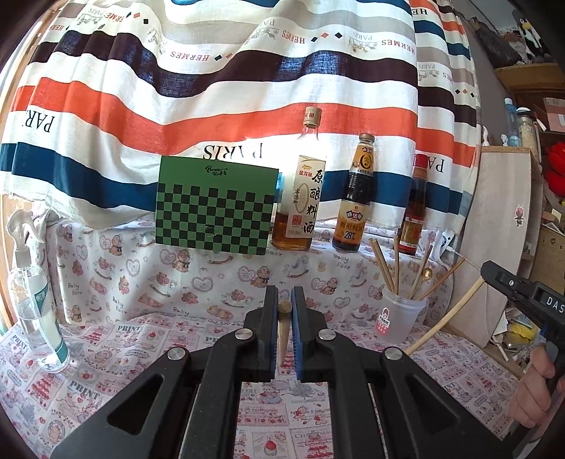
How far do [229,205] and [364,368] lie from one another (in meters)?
0.268

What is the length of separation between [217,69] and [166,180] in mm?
261

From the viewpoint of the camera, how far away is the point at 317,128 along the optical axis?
1.129 ft

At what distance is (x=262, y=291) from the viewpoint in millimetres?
353

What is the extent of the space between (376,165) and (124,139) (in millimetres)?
484

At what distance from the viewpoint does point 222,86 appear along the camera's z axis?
289 mm

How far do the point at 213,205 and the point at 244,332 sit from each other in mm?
239

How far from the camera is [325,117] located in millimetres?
365

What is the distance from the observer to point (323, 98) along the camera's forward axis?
0.351m

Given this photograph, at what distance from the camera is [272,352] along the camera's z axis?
73mm

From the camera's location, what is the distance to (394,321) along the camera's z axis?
1.126ft

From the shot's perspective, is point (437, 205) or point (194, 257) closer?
point (194, 257)

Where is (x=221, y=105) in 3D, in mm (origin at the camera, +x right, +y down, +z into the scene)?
(-101, -223, 311)

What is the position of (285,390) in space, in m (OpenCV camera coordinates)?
(0.006, 0.202, 0.231)

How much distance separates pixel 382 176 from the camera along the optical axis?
1.267 feet

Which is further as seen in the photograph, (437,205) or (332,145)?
(437,205)

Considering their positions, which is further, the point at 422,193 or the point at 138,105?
the point at 422,193
